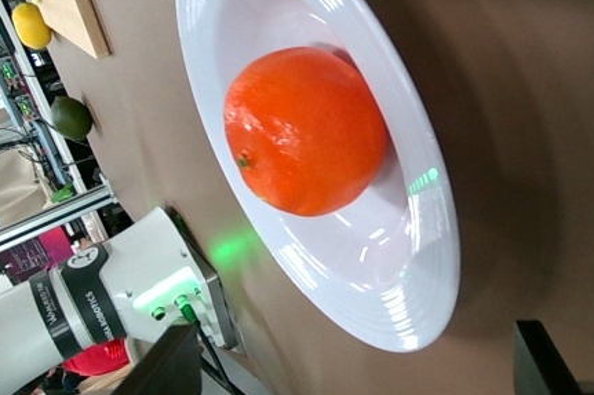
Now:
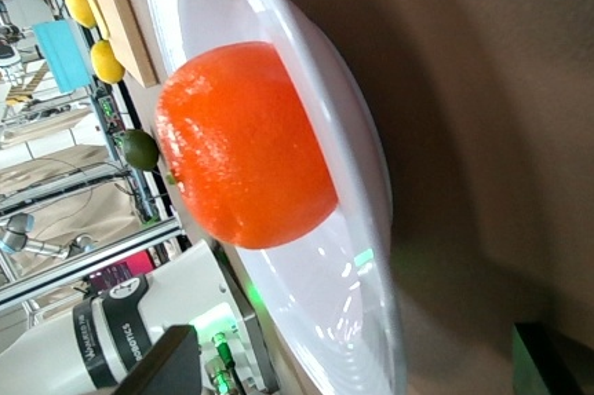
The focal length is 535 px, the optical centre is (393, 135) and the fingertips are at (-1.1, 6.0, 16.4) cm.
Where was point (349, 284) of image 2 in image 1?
[378, 243]
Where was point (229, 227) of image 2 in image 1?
[296, 202]
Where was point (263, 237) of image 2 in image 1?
[322, 208]
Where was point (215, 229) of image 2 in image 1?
[281, 204]
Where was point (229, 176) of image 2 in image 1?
[304, 161]
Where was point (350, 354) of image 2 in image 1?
[384, 294]
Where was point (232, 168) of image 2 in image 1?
[307, 154]
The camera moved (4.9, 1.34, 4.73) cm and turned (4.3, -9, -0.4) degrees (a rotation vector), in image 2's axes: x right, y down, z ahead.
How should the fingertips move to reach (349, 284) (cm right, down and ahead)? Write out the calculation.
Match in image 1: (378, 243)
Lens distortion: small
Corrected for the turn = (378, 243) rotated by (-4.3, 9, 0.4) degrees = (462, 287)
Parallax in x = 462 - 349 = 113 px
Pixels from centre = 462 - 393 = 69 px
Depth = (focal length * move right - pixels from centre * move ahead) / parallax = (535 * 4.9 - 69 * 4.73) / 113 = (2621.5 - 326.37) / 113 = 2295.13 / 113 = 20.3 cm
Right of the camera = (x - centre x) * depth / focal length = (349 - 393) * 20.3 / 535 = -1.7 cm
Down from the camera = (y - centre y) * depth / focal length = (284 - 135) * 20.3 / 535 = 5.7 cm
Offset = (right, down, depth) - fingertips = (-1.7, 5.7, 20.3) - (-1.1, 6.0, 16.4) = (-0.6, -0.3, 3.9) cm
Would closing now pinch that exact spot? no
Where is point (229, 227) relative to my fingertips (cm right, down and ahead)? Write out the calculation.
Match in image 1: (296, 202)
Lens distortion: small
Corrected for the turn = (296, 202) rotated by (-4.3, 9, 0.4) degrees = (380, 242)
Parallax in x = 380 - 229 = 151 px
Pixels from centre = 380 - 393 = -13 px
Depth = (focal length * move right - pixels from centre * move ahead) / parallax = (535 * 4.9 - (-13) * 4.73) / 151 = (2621.5 - (-61.49)) / 151 = 2682.99 / 151 = 17.8 cm
Right of the camera = (x - centre x) * depth / focal length = (229 - 393) * 17.8 / 535 = -5.5 cm
Down from the camera = (y - centre y) * depth / focal length = (227 - 135) * 17.8 / 535 = 3.1 cm
Offset = (right, down, depth) - fingertips = (-5.5, 3.1, 17.8) - (-1.1, 6.0, 16.4) = (-4.4, -2.9, 1.4) cm
Would closing now pinch that exact spot? no
